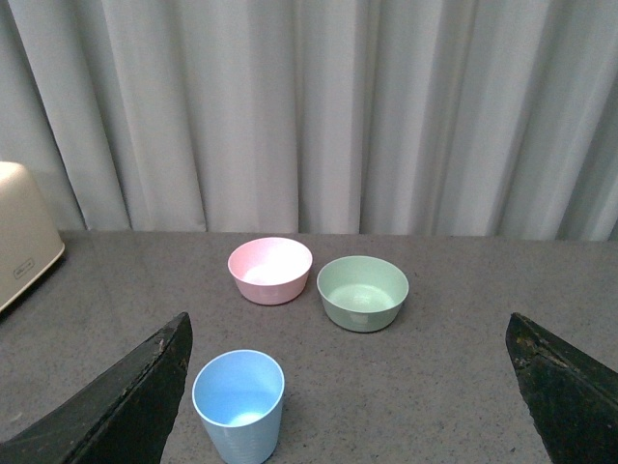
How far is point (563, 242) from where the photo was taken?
681 mm

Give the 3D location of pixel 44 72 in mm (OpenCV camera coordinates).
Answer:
(-380, -236, 547)

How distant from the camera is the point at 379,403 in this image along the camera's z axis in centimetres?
40.0

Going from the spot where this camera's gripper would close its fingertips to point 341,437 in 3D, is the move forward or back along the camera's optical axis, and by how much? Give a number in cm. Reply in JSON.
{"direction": "forward", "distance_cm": 26.8}

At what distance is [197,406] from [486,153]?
1.914ft

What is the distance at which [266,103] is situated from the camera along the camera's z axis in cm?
58.5

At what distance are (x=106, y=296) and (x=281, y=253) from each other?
0.263 m

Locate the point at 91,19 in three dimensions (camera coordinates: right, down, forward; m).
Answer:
(-0.315, -0.312, 0.548)

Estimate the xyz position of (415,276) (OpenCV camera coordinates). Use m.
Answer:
(0.163, 0.062, 0.591)

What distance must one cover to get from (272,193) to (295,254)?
13.6 centimetres

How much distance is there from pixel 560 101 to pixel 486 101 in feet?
0.381

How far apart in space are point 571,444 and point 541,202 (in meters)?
0.709

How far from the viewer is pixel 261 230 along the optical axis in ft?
2.343

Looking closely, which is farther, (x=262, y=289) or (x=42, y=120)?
(x=42, y=120)

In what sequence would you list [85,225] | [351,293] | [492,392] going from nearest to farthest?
[492,392] < [351,293] < [85,225]

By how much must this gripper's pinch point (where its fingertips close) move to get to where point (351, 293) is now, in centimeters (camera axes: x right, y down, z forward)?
(5.1, 5.8, 44.8)

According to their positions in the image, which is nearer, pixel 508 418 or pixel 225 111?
pixel 508 418

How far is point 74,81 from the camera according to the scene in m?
0.566

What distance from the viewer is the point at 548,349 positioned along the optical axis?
8.3cm

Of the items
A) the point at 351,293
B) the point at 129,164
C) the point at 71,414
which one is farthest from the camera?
the point at 129,164

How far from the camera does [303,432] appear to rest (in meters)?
0.374

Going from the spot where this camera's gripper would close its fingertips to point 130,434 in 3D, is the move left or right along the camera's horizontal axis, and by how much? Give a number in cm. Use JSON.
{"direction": "left", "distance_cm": 4.2}

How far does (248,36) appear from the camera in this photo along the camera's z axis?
53.3cm

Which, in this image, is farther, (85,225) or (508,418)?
(85,225)

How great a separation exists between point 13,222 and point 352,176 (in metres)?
0.508

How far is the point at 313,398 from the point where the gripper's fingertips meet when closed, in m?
0.341

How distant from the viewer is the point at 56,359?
1.499ft
